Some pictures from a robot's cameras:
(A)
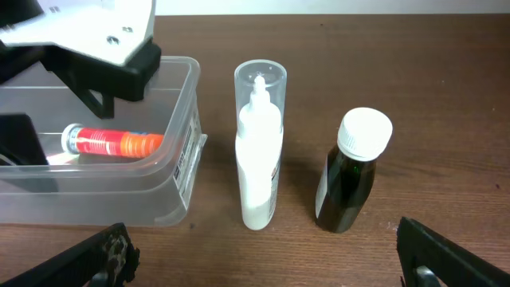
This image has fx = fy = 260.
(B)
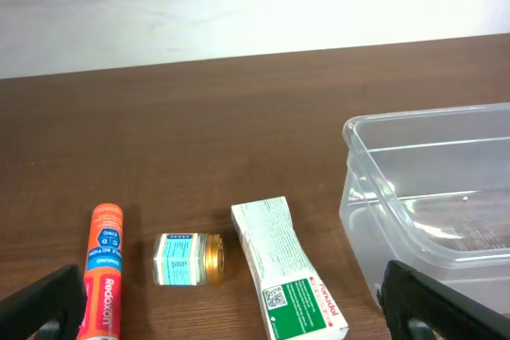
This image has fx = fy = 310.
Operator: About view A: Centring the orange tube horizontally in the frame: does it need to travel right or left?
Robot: Right.
